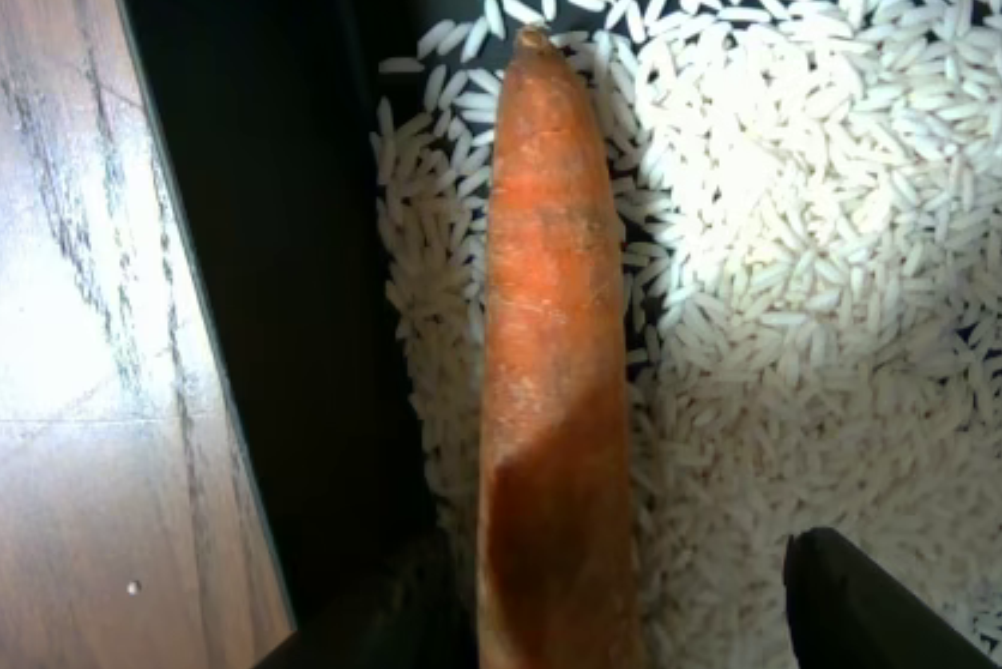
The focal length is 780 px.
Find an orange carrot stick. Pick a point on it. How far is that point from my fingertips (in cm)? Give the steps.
Where the fingertips would meet: pixel (606, 572), depth: about 9.5 cm
Orange carrot stick: pixel (557, 619), depth: about 10.6 cm
Forward = object depth - fingertip depth = 10.6 - 9.5 = 1.1 cm
Right of the fingertips: about -0.7 cm
Down from the fingertips: about 1.0 cm
Straight-line distance = sqrt(forward^2 + right^2 + down^2) = sqrt(1.1^2 + (-0.7)^2 + 1.0^2) = 1.6 cm
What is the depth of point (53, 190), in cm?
12.0
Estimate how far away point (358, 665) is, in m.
0.06
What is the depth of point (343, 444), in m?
0.10
